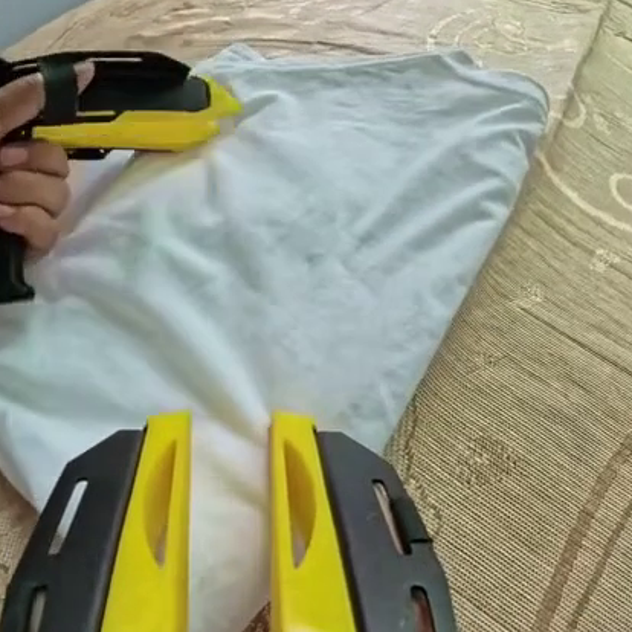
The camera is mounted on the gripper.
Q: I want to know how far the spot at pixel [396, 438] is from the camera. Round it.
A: around 9 in
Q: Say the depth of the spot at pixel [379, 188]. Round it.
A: around 13 in
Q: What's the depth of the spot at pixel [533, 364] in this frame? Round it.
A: around 10 in
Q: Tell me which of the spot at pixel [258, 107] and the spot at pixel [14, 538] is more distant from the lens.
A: the spot at pixel [258, 107]
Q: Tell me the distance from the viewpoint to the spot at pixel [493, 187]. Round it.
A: around 12 in
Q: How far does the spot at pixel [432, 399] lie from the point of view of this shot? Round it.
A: around 10 in
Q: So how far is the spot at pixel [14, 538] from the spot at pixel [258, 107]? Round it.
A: around 17 in
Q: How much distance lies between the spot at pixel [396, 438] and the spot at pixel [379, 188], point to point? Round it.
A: around 7 in
